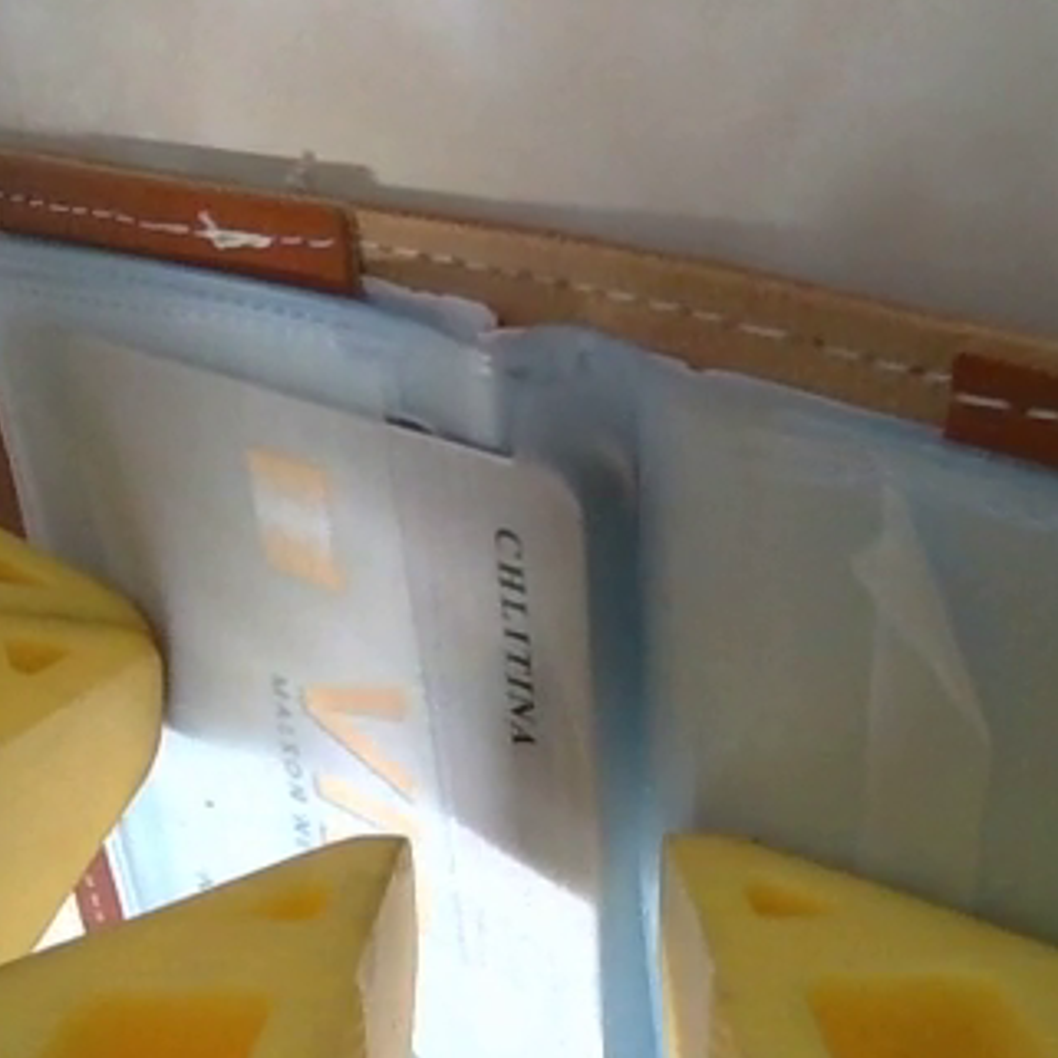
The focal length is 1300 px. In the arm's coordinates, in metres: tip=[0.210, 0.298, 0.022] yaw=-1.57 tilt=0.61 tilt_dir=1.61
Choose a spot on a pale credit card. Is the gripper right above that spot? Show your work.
Pale credit card: at (367, 588)
Spot straight below the gripper: (571, 859)
Error right in the image ≈ -0.019 m
Error up in the image ≈ 0.017 m
Image right, in the arm's axes = (cos(yaw), sin(yaw)) = (cos(-1.57), sin(-1.57)) = (0.001, -1.000)
Image up, in the arm's axes = (-sin(yaw), cos(yaw)) = (1.000, 0.001)
Move = error right · image right + error up · image up = -0.019 · (0.001, -1.000) + 0.017 · (1.000, 0.001) = (0.017, 0.019) m
Target = tip + move = (0.210, 0.298) + (0.017, 0.019) = (0.227, 0.317) m
Distance to move = √(0.017² + 0.019²) = 0.025 m
Lined up (within 0.02 m)? 0.025 ≥ 0.02, so no
